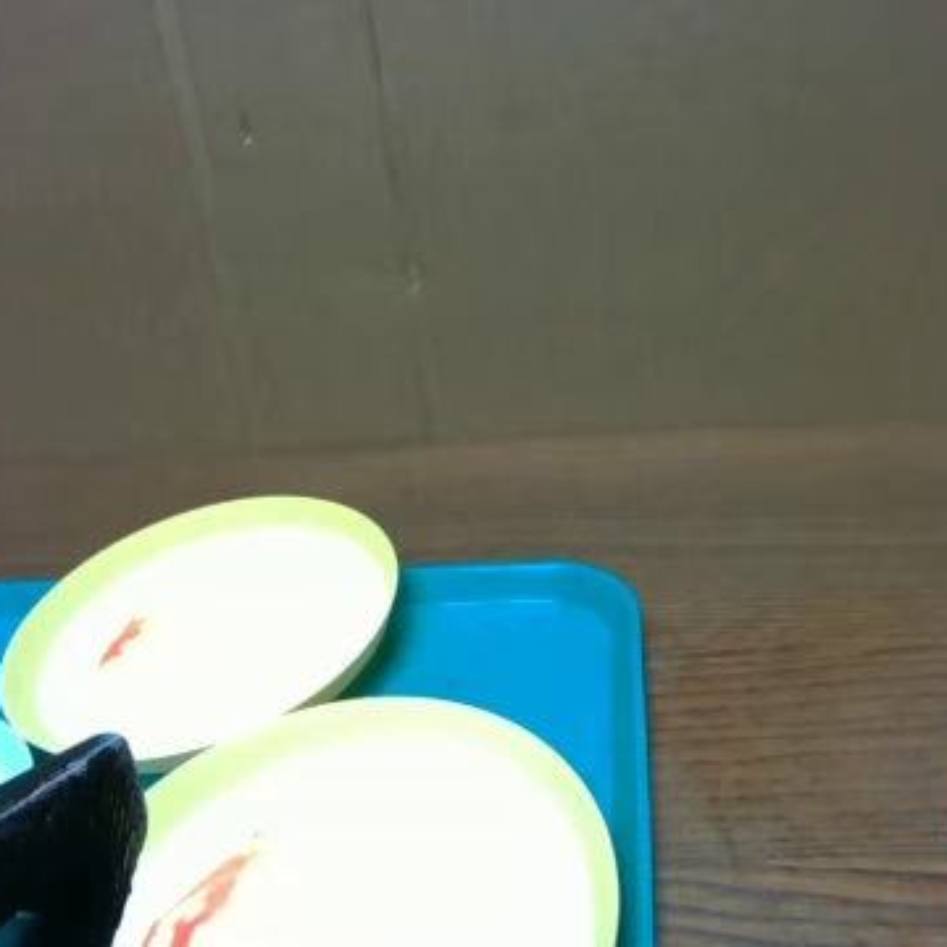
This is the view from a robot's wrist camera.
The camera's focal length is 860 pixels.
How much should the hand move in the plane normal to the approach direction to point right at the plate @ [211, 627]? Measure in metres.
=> 0.175 m left, then 0.186 m down
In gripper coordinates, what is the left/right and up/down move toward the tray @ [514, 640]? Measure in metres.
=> 0.017 m left, then 0.178 m down
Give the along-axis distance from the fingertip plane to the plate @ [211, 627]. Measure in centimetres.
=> 29.5 cm
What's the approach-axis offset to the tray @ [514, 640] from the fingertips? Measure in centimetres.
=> 27.3 cm
